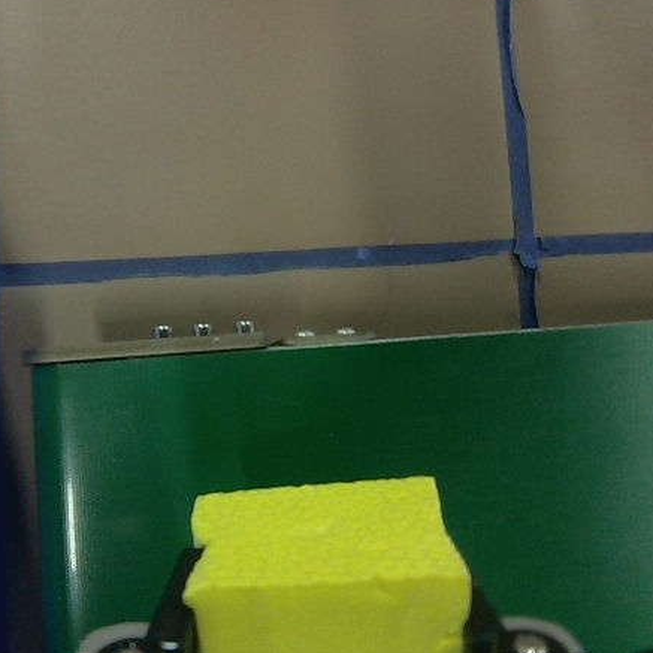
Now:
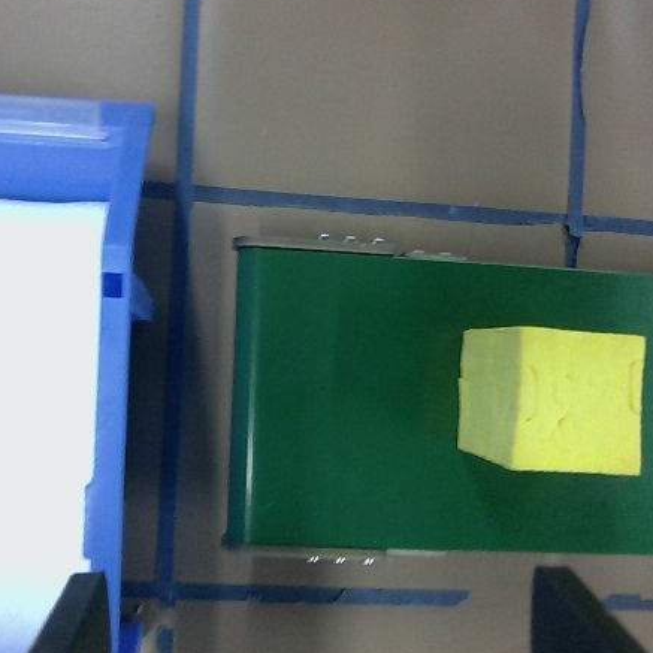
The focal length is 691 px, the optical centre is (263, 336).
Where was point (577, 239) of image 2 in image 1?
[532, 271]
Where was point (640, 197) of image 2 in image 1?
[608, 205]
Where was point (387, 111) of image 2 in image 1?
[255, 131]
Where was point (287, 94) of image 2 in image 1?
[114, 124]
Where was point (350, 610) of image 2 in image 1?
out of view
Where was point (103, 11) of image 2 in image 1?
out of view
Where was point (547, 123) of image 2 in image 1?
[473, 121]
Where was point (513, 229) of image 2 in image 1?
[445, 269]
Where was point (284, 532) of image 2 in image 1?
out of view
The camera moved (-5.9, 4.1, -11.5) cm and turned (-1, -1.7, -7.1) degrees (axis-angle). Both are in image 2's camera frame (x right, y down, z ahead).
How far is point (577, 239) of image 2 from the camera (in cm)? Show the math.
In image 1: (532, 271)
Lens distortion: small
With the camera's turn undone = (532, 271) rotated by (1, 1.7, 7.1) degrees = (563, 293)
Parallax in y = 293 - 239 = 54 px
Pixels from centre = 293 - 336 = -43 px
Depth = (focal length * move down - pixels from centre * move ahead) / parallax = (691 * 4.1 - (-43) * (-11.5)) / 54 = (2833.1 - 494.5) / 54 = 2338.6 / 54 = 43.3 cm
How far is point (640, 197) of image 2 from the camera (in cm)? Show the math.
In image 1: (608, 205)
Lens distortion: small
With the camera's turn undone = (608, 205) rotated by (1, 1.7, 7.1) degrees = (650, 236)
Parallax in y = 236 - 197 = 39 px
Pixels from centre = 236 - 336 = -100 px
Depth = (focal length * move down - pixels from centre * move ahead) / parallax = (691 * 4.1 - (-100) * (-11.5)) / 39 = (2833.1 - 1150) / 39 = 1683.1 / 39 = 43.2 cm
